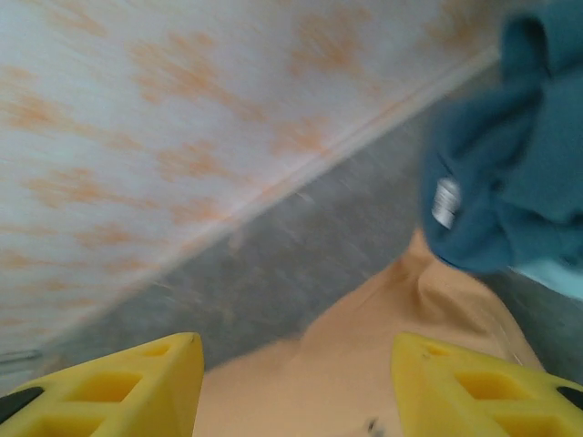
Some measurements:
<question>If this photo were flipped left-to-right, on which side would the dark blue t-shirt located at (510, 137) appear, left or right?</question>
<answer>Left</answer>
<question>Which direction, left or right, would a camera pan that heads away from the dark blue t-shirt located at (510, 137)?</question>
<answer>Left</answer>
